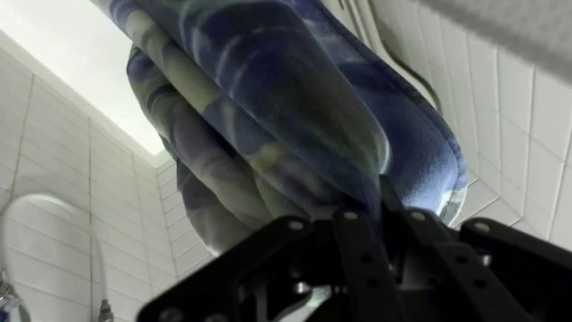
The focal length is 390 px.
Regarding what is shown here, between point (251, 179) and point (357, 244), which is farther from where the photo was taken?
point (251, 179)

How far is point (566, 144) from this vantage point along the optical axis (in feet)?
1.962

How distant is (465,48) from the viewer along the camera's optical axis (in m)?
0.704

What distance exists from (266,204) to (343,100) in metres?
0.050

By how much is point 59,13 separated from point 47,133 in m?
0.421

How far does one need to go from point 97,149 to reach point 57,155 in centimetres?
25.8

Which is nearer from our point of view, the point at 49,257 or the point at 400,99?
the point at 400,99

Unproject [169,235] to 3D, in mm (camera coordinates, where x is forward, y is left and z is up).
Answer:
(1520, 456, -290)

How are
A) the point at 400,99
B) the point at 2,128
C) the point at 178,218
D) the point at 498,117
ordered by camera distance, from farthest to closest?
1. the point at 178,218
2. the point at 2,128
3. the point at 498,117
4. the point at 400,99

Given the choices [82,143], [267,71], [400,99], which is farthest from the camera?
[82,143]

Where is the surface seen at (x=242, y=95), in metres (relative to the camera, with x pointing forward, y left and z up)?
(0.149, 0.017, 0.025)

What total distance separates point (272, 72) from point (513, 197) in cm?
95.0

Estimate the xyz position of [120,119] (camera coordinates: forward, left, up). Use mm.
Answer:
(1667, 708, 180)

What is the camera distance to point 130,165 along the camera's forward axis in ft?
5.301

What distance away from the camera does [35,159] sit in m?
1.072

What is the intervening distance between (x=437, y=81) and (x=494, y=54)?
288 mm

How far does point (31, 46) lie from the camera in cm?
132.9

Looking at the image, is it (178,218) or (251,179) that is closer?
(251,179)

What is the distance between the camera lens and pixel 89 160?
133.6cm

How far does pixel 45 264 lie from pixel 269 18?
3.106 feet

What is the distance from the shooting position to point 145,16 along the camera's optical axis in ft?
0.559

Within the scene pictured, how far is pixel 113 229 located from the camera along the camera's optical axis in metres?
1.215

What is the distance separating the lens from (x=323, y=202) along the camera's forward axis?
0.138 metres
